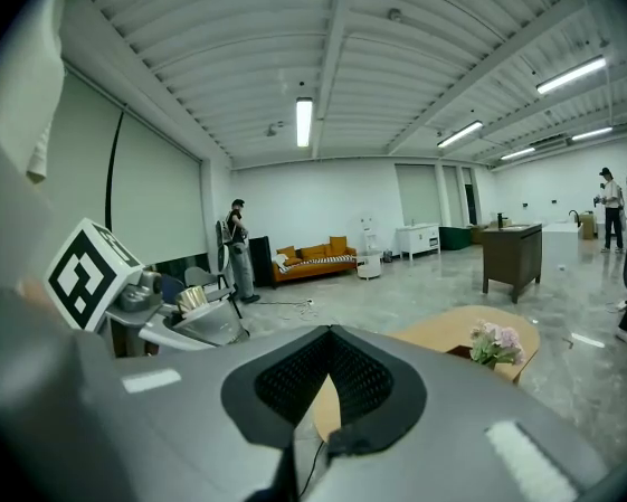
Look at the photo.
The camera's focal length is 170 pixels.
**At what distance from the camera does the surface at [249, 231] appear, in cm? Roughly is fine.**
356 centimetres

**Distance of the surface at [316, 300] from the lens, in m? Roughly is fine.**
2.35 metres

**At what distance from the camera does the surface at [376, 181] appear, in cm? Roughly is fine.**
359 centimetres

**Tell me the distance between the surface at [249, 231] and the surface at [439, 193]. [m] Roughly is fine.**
4.88 metres

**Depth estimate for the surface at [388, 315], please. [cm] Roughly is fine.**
160 centimetres

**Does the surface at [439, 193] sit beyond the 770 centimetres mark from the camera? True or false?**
false

